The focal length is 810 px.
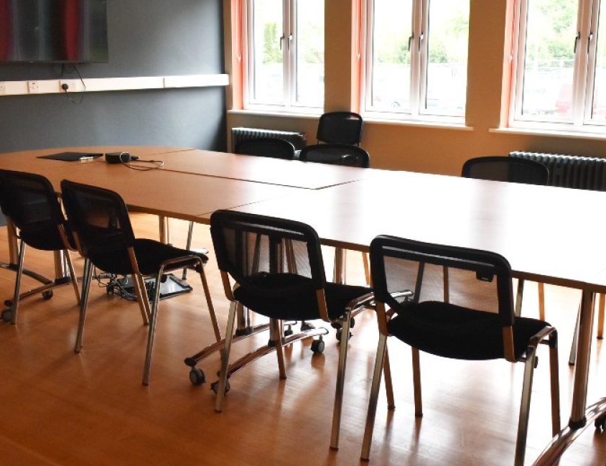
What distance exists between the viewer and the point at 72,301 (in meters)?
4.66

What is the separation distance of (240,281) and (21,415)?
104 centimetres

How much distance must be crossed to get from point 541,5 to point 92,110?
12.6 feet

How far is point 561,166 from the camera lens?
593 centimetres

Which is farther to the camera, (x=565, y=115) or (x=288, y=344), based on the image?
(x=565, y=115)

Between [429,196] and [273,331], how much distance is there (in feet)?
3.13

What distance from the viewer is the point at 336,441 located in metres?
2.90

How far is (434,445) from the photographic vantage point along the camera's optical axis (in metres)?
2.94

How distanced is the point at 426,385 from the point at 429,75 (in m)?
4.09

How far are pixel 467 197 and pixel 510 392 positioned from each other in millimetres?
900

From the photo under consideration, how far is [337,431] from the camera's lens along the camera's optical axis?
9.50 ft

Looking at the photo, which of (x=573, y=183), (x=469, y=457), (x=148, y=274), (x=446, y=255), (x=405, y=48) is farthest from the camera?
(x=405, y=48)

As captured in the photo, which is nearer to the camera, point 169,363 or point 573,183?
point 169,363

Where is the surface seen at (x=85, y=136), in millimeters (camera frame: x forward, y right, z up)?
(7059, -1885, 832)

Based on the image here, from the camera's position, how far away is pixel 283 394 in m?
3.38

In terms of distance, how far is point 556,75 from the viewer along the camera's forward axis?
6.28 m

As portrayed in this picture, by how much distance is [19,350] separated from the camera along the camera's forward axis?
3.91m

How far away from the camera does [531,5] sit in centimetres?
630

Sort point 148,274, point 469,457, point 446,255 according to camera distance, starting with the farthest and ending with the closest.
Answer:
1. point 148,274
2. point 469,457
3. point 446,255

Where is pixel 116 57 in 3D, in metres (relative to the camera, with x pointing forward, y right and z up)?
(7.16, -1.63, 1.54)

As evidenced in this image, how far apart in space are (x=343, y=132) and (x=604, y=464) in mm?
4604

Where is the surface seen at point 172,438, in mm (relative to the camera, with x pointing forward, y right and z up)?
(3013, -486, -768)

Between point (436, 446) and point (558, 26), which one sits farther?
point (558, 26)
